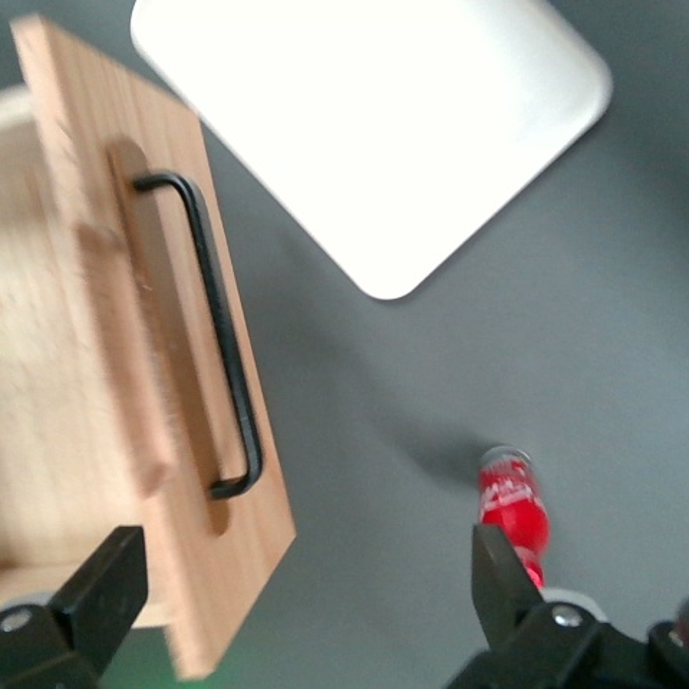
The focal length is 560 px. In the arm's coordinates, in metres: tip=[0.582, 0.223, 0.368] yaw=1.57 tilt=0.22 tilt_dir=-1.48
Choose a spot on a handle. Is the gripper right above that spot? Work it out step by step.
Handle: pixel (221, 319)
Where the gripper would land: (420, 339)
Gap right in the image ≈ -0.072 m
Gap up in the image ≈ 0.049 m
Image right, in the arm's axes = (cos(yaw), sin(yaw)) = (cos(1.57), sin(1.57)) = (0.001, 1.000)
Image up, in the arm's axes = (-sin(yaw), cos(yaw)) = (-1.000, 0.001)
Move = gap right × image right + gap up × image up = -0.072 × (0.001, 1.000) + 0.049 × (-1.000, 0.001) = (-0.049, -0.072) m
Goal = tip + move = (0.582, 0.223) + (-0.049, -0.072) = (0.533, 0.151) m
Distance to move = √((-0.049)² + (-0.072)²) = 0.087 m
Lined up (within 0.02 m)? 0.087 ≥ 0.02, so no
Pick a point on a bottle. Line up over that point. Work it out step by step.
Bottle: pixel (513, 510)
Where the gripper would land: (420, 339)
Gap right in the image ≈ 0.080 m
Gap up in the image ≈ -0.118 m
Image right, in the arm's axes = (cos(yaw), sin(yaw)) = (cos(1.57), sin(1.57)) = (0.001, 1.000)
Image up, in the arm's axes = (-sin(yaw), cos(yaw)) = (-1.000, 0.001)
Move = gap right × image right + gap up × image up = 0.080 × (0.001, 1.000) + (-0.118) × (-1.000, 0.001) = (0.118, 0.080) m
Goal = tip + move = (0.582, 0.223) + (0.118, 0.080) = (0.700, 0.303) m
Distance to move = √(0.118² + 0.080²) = 0.143 m
Lined up to begin with (within 0.02 m)? 0.143 ≥ 0.02, so no
